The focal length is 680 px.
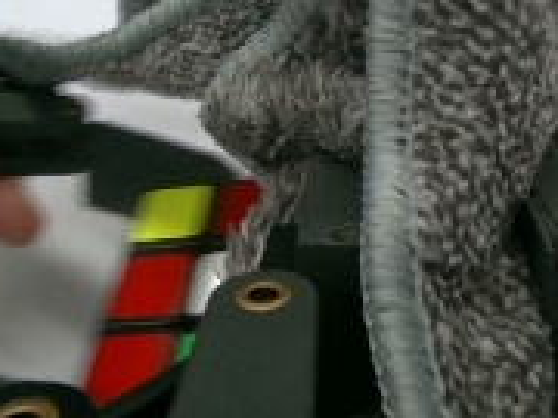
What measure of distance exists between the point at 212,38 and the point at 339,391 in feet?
0.264

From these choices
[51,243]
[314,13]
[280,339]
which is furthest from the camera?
[51,243]

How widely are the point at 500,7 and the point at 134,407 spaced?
0.057 metres

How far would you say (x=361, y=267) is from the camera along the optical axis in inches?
2.84

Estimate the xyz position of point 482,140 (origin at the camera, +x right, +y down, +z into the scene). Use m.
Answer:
(0.023, -0.007, 0.072)

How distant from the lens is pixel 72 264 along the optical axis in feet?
0.785

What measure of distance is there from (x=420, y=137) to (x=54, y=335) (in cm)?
17.7

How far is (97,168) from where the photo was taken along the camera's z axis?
167 mm

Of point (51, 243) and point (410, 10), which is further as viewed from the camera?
point (51, 243)

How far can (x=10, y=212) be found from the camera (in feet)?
0.563

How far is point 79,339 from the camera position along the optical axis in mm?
218

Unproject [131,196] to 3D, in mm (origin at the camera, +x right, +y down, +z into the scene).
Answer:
(-35, -3, 171)

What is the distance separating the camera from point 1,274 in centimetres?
24.7

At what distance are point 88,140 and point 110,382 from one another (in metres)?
0.070

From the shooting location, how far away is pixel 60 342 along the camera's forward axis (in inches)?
8.64

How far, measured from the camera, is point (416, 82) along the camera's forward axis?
0.238 ft

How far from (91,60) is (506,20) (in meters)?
0.110

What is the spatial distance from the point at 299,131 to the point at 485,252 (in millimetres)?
33

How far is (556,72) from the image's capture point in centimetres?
7.6

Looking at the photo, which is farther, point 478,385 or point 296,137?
point 296,137

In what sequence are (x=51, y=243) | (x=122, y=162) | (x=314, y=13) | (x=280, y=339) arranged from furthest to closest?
(x=51, y=243) → (x=122, y=162) → (x=314, y=13) → (x=280, y=339)

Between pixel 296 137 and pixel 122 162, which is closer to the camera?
pixel 296 137

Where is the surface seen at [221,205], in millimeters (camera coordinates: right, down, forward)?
(-12, -1, 157)
